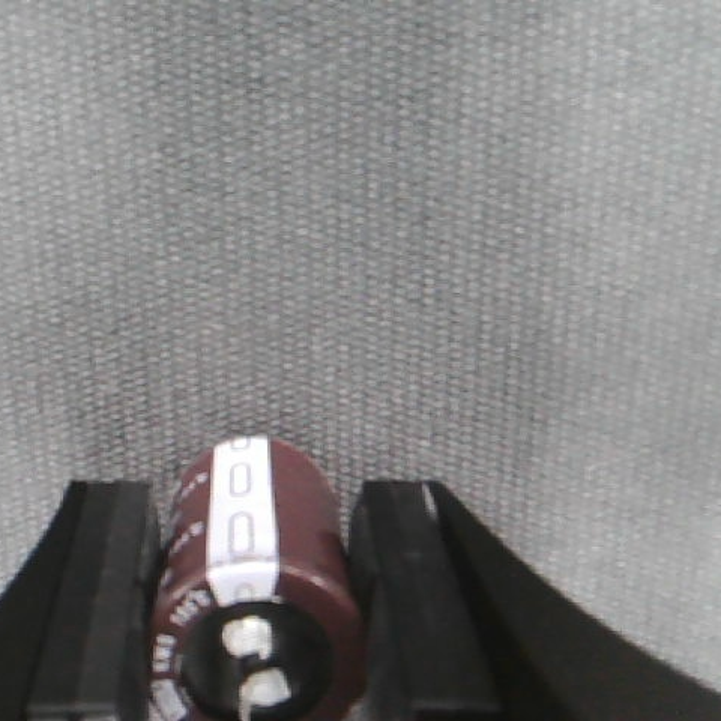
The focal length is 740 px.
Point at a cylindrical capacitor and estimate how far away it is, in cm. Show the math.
Position in the image: (257, 622)
Edges: (161, 579), (347, 579)
Size in the image = 347 - 161 = 186 px
Physical size: about 2.3 cm
Distance = focal length * physical size / size in the image = 740 * 2.3 / 186 = 9.2 cm
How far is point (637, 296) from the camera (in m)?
0.119
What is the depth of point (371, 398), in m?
0.125
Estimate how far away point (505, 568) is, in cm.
8.4
